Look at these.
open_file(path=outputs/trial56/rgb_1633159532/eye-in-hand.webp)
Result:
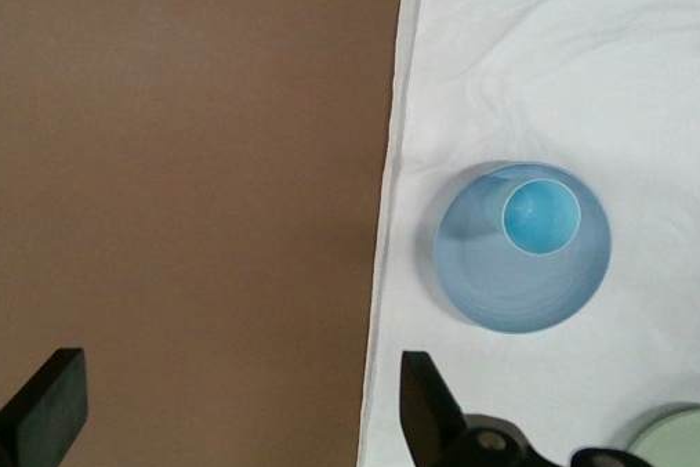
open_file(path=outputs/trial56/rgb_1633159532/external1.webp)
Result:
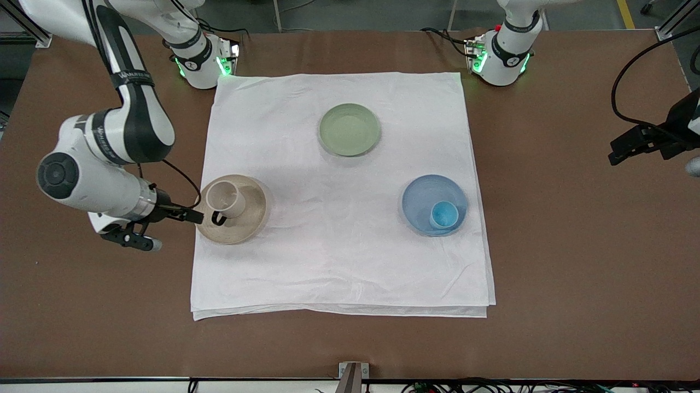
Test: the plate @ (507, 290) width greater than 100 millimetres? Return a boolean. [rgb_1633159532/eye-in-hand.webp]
True
